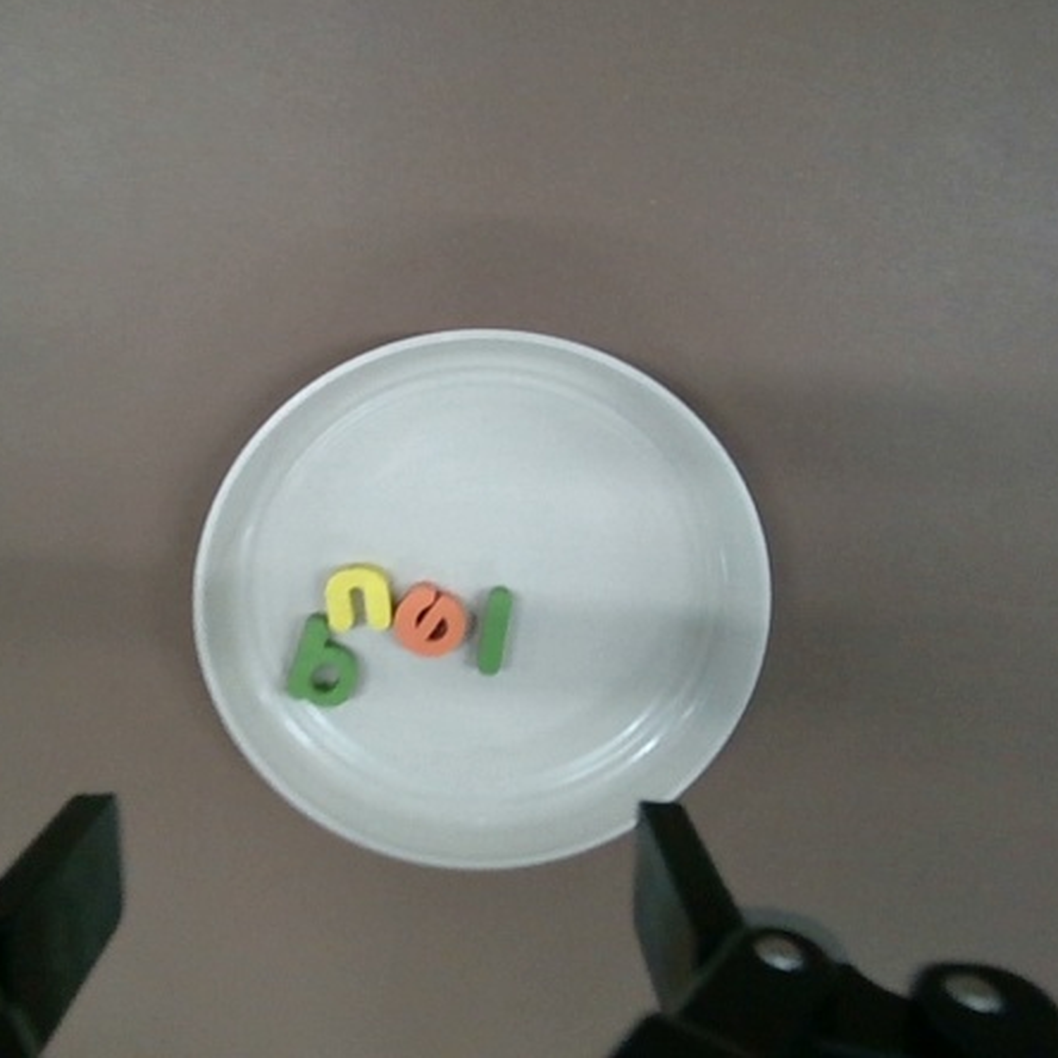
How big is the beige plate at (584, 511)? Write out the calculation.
Real size ≈ 19.7 cm
Edge pixels: (194, 600), (770, 600)
Size in the image = 770 − 194 = 576 px
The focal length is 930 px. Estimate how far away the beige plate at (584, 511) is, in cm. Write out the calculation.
Distance = focal length × real size ÷ size in the image = 930 × 19.7 ÷ 576 = 31.8 cm
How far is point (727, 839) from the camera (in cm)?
36.3
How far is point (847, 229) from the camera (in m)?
0.31
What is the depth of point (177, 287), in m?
0.32
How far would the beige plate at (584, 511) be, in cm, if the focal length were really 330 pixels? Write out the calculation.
Distance = focal length × real size ÷ size in the image = 330 × 19.7 ÷ 576 = 11.3 cm
